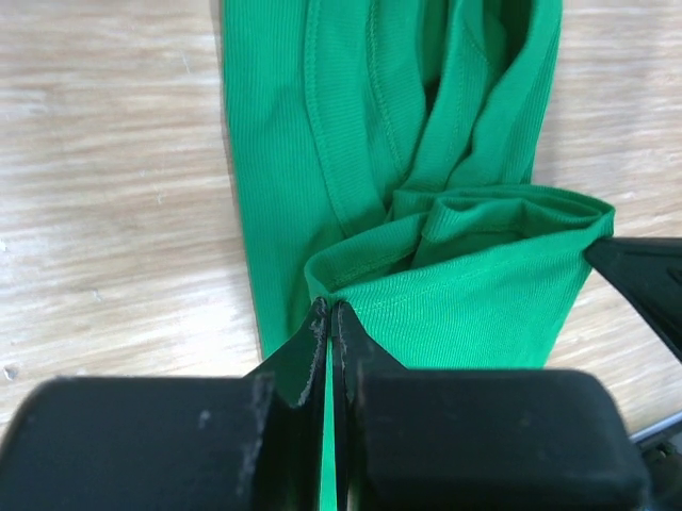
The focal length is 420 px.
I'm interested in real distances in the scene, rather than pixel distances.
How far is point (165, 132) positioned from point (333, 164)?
70mm

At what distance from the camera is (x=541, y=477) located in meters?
0.029

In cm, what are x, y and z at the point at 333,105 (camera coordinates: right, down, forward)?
(-0.4, -6.6, 18.0)

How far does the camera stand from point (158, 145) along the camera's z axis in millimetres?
163

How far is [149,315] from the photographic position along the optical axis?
0.183 m

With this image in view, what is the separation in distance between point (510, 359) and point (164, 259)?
0.175 metres

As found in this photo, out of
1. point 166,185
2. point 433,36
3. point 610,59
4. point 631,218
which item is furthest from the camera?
point 631,218

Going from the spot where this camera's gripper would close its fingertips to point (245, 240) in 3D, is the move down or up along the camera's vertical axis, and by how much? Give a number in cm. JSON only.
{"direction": "up", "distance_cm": 2.6}

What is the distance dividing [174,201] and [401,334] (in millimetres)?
109

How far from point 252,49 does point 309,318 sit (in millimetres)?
110

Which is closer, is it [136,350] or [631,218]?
[136,350]

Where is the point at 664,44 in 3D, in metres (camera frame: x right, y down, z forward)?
(0.196, -0.130, 0.253)

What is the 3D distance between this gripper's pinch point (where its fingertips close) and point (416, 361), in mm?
57

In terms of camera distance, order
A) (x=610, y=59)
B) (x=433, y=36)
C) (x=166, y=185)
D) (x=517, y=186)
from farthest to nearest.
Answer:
(x=610, y=59) > (x=517, y=186) > (x=433, y=36) > (x=166, y=185)

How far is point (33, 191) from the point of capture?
15.2 centimetres

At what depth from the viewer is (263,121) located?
0.173 m

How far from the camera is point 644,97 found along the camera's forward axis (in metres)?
0.260

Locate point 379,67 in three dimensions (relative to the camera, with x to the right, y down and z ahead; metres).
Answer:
(0.017, -0.085, 0.186)

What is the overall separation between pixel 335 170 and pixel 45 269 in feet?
0.406

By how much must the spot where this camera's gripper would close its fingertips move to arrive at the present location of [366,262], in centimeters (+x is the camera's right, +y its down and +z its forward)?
(1.4, -1.6, 3.8)

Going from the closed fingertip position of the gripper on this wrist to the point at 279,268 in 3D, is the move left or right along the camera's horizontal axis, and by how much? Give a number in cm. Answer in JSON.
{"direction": "left", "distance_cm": 2.5}

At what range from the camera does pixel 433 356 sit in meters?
0.187

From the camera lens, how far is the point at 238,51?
16.2 centimetres

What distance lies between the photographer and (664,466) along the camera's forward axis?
1.268ft

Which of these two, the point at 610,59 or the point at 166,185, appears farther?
the point at 610,59

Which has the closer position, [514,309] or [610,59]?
[514,309]
